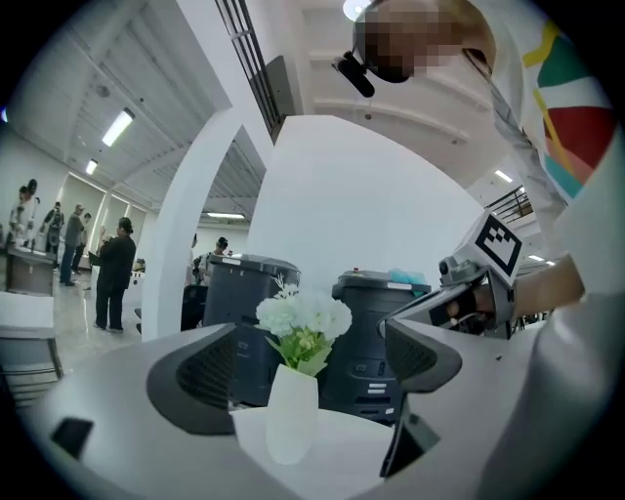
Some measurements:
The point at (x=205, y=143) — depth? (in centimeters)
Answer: Close to 86.7 cm.
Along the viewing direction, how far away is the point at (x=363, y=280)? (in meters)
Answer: It's roughly 0.721 m from the lens.
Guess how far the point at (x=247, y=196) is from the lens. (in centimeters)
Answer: Close to 329.0 cm.
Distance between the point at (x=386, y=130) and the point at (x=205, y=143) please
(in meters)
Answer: That's roughly 6.064 m.
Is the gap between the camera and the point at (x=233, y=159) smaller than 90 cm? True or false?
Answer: false
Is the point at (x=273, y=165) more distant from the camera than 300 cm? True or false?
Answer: false
